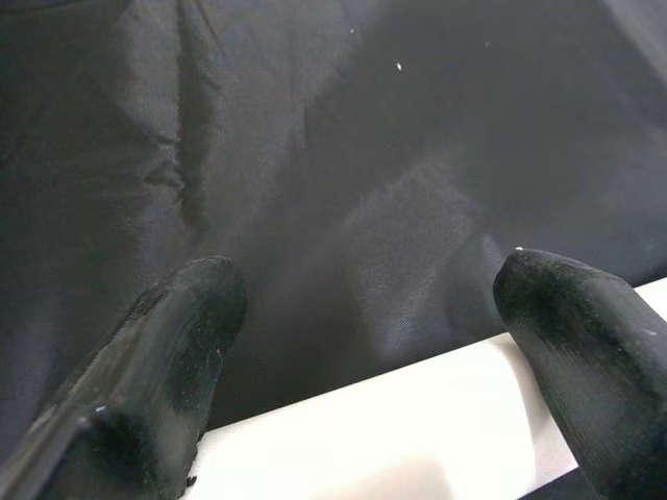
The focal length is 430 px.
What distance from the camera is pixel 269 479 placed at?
0.246 feet

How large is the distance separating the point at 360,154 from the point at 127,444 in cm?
12.0

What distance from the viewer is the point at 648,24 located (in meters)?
0.19

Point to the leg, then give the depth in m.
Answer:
(417,427), 0.083 m

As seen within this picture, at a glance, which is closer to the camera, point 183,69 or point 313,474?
point 313,474

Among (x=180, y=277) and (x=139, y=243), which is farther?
(x=139, y=243)

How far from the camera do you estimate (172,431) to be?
0.210 ft

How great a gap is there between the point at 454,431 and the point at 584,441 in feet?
0.07

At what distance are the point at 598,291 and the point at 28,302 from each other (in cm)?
13.7

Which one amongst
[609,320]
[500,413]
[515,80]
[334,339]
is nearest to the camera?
[609,320]

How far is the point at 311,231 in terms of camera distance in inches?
5.47

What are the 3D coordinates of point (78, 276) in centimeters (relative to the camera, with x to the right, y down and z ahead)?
(-7.7, 0.8, 12.3)

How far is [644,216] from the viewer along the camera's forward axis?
15.0cm

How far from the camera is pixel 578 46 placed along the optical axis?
0.18 meters

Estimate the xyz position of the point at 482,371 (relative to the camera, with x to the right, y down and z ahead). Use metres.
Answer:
(0.031, 0.026, 0.092)

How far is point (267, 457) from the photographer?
79 mm

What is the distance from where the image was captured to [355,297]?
129mm

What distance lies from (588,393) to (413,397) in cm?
3.3
